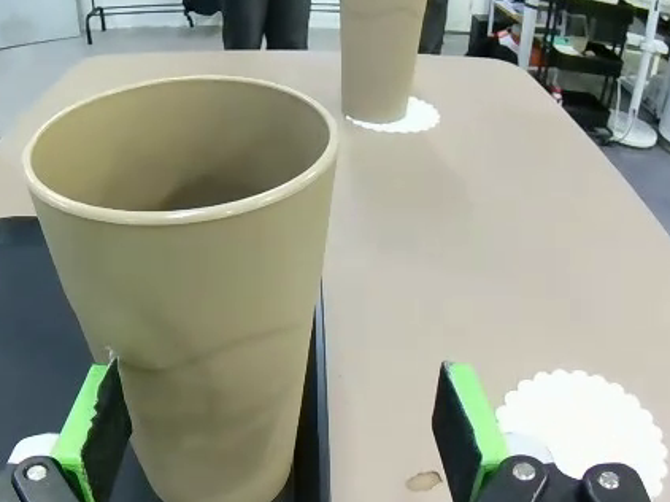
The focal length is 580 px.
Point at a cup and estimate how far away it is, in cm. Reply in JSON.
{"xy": [183, 294], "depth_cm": 13.1}
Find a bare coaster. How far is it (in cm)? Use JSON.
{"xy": [583, 426], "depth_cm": 24.6}
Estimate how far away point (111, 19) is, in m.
4.034
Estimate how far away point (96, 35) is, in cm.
399.6
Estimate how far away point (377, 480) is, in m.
0.233
